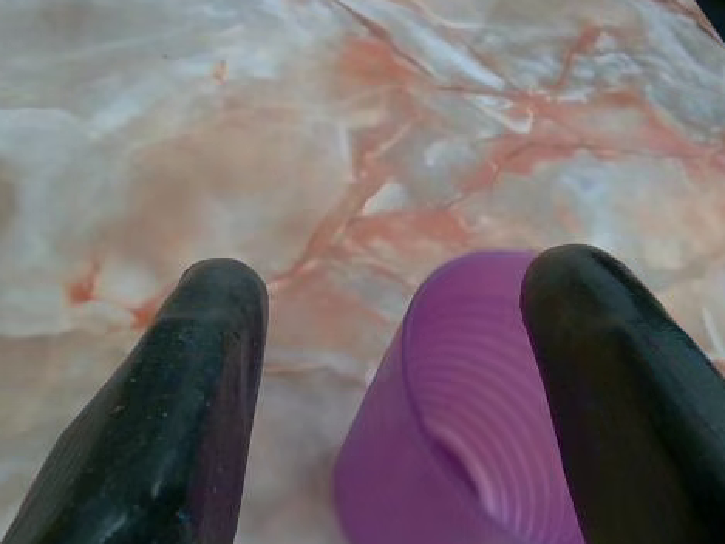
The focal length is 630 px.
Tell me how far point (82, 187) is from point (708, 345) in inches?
10.96

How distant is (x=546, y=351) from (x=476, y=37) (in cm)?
35.5

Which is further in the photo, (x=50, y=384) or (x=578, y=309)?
(x=50, y=384)

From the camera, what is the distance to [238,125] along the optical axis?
0.275m

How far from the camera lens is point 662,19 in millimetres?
564

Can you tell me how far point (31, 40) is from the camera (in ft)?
0.868

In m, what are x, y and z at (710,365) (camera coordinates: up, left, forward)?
(-0.011, -0.039, 0.071)

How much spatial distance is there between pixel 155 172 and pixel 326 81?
0.115m

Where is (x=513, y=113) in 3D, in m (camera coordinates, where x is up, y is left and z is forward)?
(0.091, -0.087, 0.363)

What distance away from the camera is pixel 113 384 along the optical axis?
68mm

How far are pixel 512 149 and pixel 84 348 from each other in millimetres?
239

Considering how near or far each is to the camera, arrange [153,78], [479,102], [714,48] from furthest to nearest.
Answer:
[714,48], [479,102], [153,78]

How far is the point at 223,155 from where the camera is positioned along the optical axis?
10.26 inches

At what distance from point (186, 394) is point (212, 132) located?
22.0cm

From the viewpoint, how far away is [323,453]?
0.195 m

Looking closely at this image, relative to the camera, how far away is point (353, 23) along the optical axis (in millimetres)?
364

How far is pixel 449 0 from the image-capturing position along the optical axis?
1.406 ft

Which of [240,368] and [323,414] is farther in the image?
[323,414]

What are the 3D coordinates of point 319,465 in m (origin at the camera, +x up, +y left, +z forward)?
(-0.059, 0.013, 0.192)

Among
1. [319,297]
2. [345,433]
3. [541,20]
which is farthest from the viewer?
[541,20]

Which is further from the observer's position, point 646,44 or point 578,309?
point 646,44

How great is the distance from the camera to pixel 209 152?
259 millimetres

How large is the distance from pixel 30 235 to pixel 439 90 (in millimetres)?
228
